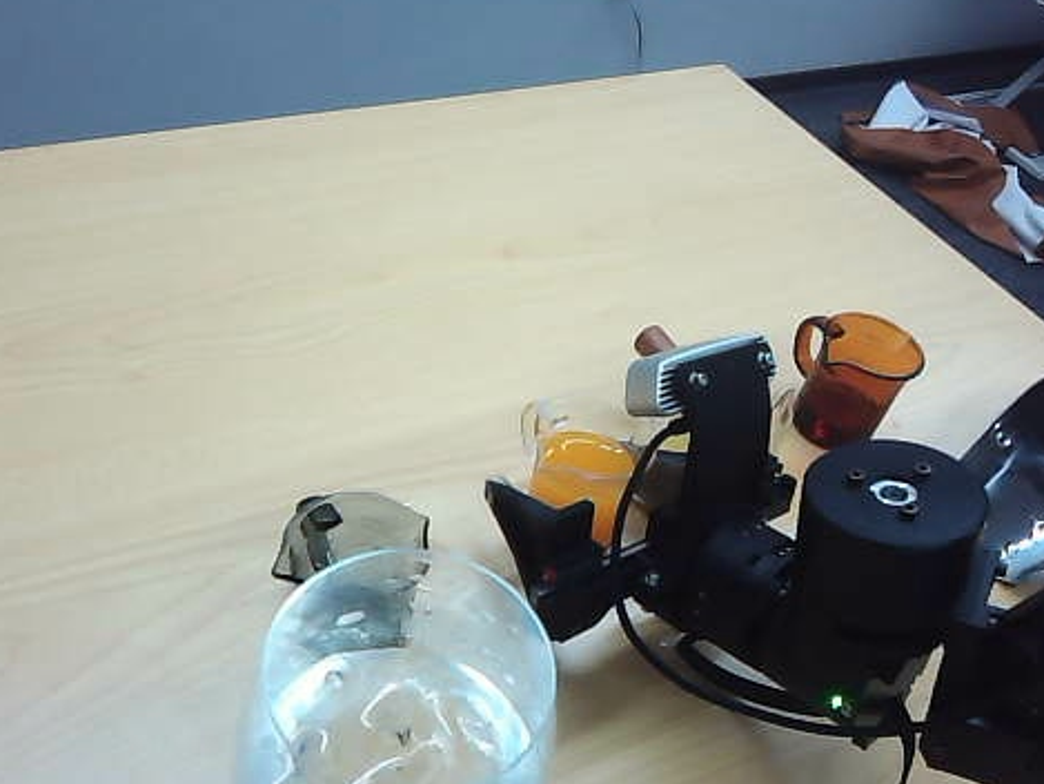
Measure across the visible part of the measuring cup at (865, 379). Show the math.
True size ~ 5.7 cm
Edge pixels: (804, 379), (909, 379)
Apparent size = 909 - 804 = 105 px
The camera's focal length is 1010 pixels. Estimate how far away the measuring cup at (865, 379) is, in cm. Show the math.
Distance from the camera = focal length * true size / apparent size = 1010 * 5.7 / 105 = 54.8 cm
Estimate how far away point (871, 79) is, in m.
3.00
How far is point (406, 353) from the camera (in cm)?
59.2
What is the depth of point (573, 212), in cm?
72.4
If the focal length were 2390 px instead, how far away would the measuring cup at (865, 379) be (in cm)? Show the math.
Distance from the camera = focal length * true size / apparent size = 2390 * 5.7 / 105 = 129.7 cm
